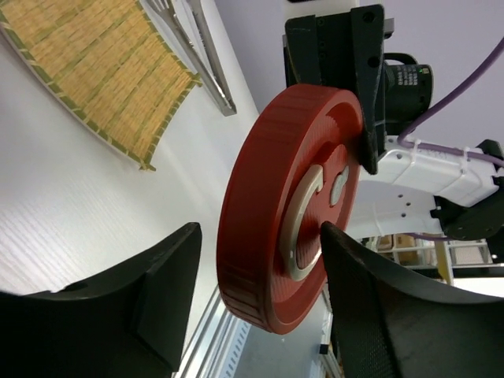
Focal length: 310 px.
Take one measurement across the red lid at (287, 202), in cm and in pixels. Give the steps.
Real size ≈ 9.4 cm
Endpoints: (248, 321), (326, 87)
Apparent size = √((326 − 248)² + (321 − 87)²) = 247 px
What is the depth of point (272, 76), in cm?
75.1
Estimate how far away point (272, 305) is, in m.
0.111
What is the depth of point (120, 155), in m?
0.374
